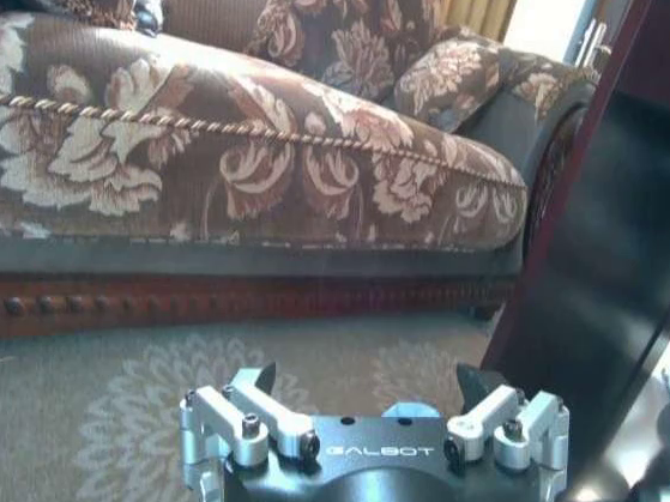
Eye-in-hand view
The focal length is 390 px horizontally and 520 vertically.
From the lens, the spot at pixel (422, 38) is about 1.6 m away.
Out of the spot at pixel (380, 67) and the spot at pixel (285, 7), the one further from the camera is the spot at pixel (380, 67).
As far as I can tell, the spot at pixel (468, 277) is 1.3 m from the camera.
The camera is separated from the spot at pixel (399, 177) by 0.9 m.
